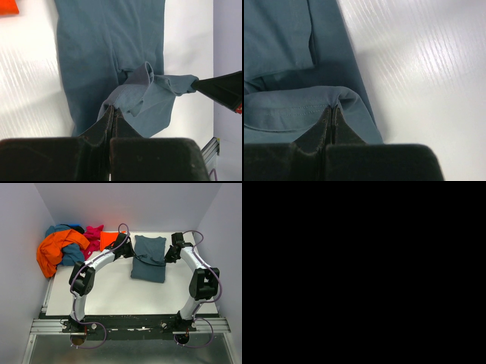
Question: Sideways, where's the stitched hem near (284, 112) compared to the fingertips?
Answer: Should be 4.8 cm left.

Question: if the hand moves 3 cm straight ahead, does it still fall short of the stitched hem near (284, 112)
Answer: No

